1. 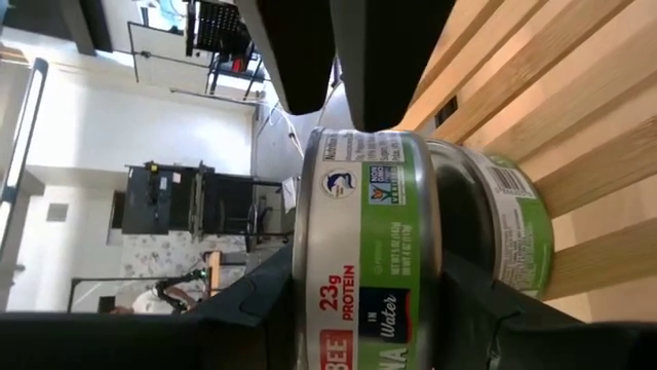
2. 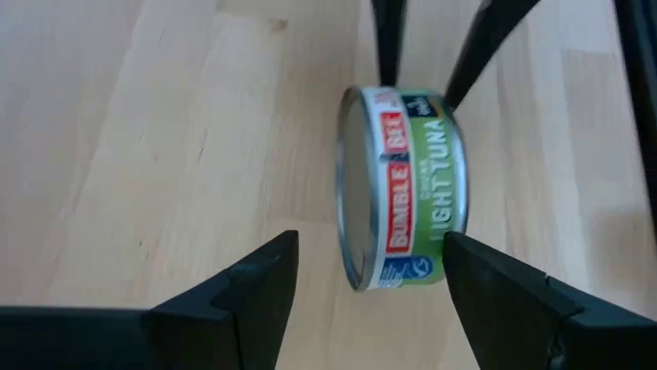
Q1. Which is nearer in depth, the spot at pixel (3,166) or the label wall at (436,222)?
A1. label wall at (436,222)

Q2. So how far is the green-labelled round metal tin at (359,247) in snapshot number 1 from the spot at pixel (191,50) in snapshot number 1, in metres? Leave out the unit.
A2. 2.43

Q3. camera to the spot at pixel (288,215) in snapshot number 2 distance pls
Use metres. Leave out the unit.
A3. 0.18

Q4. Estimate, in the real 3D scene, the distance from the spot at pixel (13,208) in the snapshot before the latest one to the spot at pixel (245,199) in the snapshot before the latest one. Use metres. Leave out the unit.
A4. 1.84

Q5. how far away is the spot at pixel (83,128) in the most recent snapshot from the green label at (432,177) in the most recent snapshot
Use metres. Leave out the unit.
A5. 0.19

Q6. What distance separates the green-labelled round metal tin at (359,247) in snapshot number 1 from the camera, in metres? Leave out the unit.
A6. 0.08

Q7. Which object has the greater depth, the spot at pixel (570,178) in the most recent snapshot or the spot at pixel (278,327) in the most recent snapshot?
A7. spot at pixel (570,178) in the most recent snapshot

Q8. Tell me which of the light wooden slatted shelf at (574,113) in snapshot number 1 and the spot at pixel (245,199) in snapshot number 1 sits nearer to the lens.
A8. light wooden slatted shelf at (574,113) in snapshot number 1

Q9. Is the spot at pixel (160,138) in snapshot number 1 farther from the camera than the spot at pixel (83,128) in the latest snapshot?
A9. yep

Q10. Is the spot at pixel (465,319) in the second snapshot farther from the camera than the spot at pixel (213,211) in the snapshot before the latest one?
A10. nope

